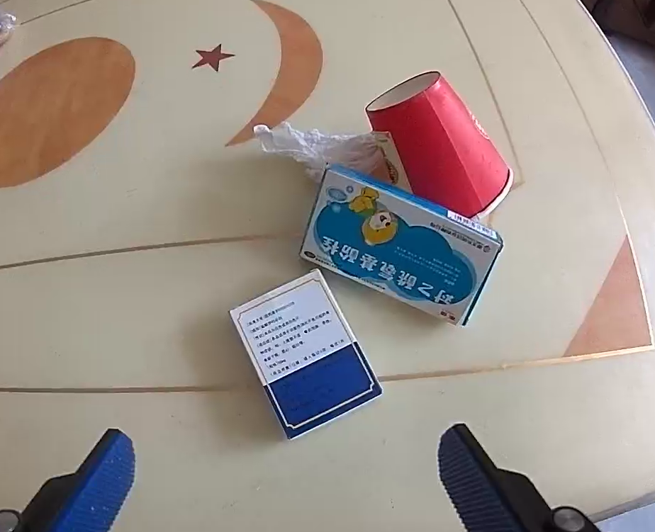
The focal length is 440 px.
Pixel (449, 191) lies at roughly 10.0 inches from the camera.
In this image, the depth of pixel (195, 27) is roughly 14.9 inches.
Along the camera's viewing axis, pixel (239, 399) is 10.2 inches out.
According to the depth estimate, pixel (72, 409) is 9.9 inches from the camera.
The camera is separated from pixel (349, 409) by 9.4 inches.
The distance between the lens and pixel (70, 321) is 10.7 inches.
